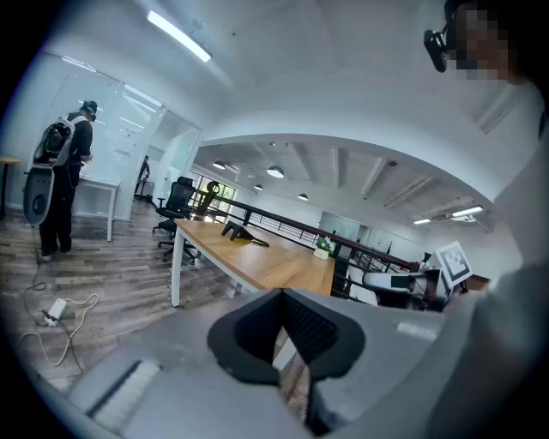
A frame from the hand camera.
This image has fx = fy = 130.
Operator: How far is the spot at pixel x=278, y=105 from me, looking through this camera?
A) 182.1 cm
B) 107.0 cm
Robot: A
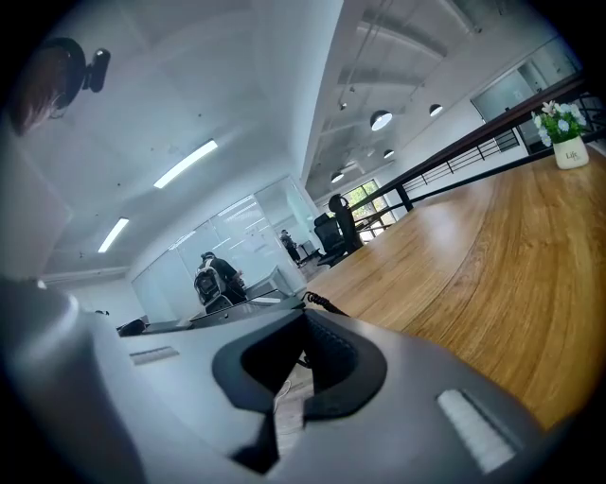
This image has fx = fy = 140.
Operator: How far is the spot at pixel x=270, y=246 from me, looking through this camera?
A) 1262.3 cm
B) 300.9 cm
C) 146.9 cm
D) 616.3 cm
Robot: B
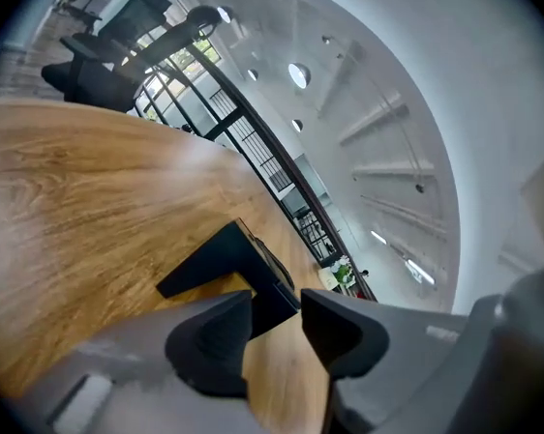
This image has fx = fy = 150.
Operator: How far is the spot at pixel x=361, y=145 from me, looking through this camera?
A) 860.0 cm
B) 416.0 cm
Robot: B
